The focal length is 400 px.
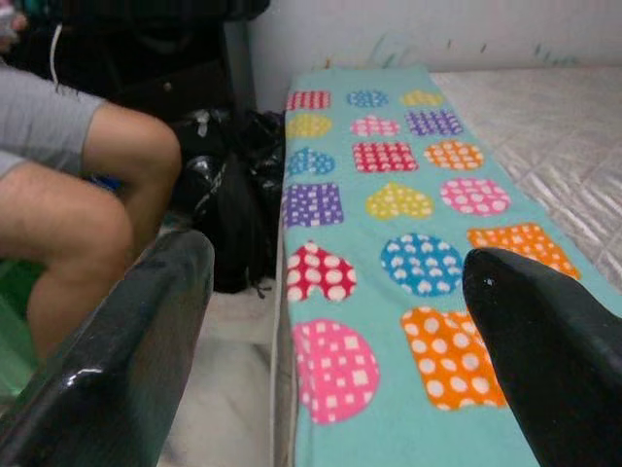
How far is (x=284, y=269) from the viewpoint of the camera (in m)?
0.65

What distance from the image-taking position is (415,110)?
3.508 ft

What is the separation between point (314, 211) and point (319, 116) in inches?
16.44

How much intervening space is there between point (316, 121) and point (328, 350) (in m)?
0.69

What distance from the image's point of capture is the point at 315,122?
3.366ft

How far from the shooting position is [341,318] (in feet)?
1.78

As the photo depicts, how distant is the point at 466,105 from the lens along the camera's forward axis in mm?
1108

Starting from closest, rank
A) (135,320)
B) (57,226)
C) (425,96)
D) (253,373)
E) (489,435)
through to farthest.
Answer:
(135,320) → (489,435) → (57,226) → (253,373) → (425,96)

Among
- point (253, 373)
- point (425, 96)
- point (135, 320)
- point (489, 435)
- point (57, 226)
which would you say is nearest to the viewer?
point (135, 320)

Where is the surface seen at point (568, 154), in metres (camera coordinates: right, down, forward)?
(0.569, -0.175, 0.882)

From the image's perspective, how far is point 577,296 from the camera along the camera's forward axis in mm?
71

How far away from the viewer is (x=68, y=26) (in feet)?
3.06

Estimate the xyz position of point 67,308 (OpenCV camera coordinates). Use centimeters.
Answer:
(-37.6, 11.6, 59.4)

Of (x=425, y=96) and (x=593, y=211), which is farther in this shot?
(x=425, y=96)

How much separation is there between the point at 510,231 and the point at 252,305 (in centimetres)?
69.5

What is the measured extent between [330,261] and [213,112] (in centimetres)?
65.9

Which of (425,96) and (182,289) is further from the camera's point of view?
(425,96)

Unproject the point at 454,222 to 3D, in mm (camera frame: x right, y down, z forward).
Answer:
(247, -17, 696)

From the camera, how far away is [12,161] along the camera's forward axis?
55.4cm

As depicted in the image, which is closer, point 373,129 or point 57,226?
point 57,226

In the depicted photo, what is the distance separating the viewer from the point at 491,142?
93.3 cm

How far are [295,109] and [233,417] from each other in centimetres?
79.1

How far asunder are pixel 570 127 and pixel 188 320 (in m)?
1.16
